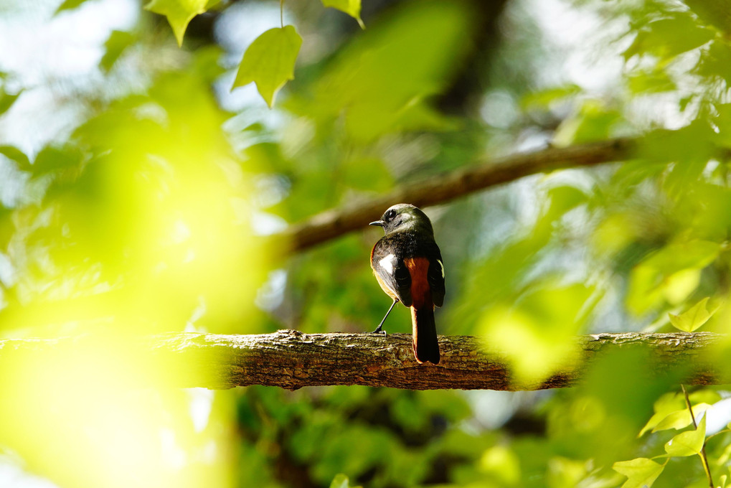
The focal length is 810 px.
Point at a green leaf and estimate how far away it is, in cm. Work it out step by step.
Pixel: (270, 62)
Opposite edges: (232, 89), (293, 26)
Size in pixels = sqrt((293 - 232)^2 + (89 - 26)^2) = 88 px
Actual size ≈ 6.0 cm
Depth = focal length * actual size / size in pixels = 810 * 6.0 / 88 = 55.2 cm
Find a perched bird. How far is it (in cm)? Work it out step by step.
Pixel: (411, 273)
Opposite edges: (397, 204), (428, 360)
Size in pixels = sqrt((428 - 397)^2 + (360 - 204)^2) = 159 px
Actual size ≈ 14.6 cm
Depth = focal length * actual size / size in pixels = 810 * 14.6 / 159 = 74.4 cm
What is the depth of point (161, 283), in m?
0.824
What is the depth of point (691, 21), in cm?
46.0
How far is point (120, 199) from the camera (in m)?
0.585
